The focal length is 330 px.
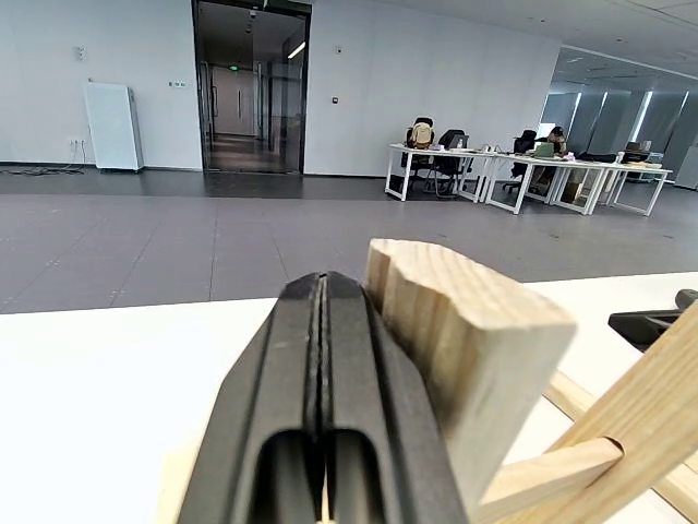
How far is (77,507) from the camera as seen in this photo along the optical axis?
24.1 cm

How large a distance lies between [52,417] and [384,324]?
0.392 m

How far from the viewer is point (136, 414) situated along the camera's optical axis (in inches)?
12.78

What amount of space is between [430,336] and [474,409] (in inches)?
0.67

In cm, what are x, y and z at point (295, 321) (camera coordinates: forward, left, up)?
(6.9, 1.1, -0.9)

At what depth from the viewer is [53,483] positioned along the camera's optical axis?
0.837 ft

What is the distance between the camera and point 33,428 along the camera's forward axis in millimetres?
296

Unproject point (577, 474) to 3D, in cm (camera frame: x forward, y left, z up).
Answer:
(13.7, -9.6, -8.2)

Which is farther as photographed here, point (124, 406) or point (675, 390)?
point (124, 406)

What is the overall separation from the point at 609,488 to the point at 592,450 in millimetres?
20

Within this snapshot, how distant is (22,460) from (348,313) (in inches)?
14.31

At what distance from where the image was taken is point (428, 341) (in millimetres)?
68

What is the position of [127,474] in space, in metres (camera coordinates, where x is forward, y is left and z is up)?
(0.269, 0.179, -0.161)

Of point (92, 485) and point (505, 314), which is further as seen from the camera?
point (92, 485)

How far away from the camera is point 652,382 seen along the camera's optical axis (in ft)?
0.481

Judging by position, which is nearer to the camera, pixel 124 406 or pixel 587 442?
pixel 587 442

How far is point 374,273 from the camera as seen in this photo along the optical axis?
82mm

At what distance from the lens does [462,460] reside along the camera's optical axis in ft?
0.240

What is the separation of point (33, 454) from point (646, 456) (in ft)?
1.389

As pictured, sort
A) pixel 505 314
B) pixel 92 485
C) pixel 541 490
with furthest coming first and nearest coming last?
pixel 92 485 > pixel 541 490 > pixel 505 314

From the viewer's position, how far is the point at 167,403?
342mm

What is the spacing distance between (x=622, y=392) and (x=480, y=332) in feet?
0.501

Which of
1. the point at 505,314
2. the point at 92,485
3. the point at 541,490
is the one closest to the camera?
the point at 505,314
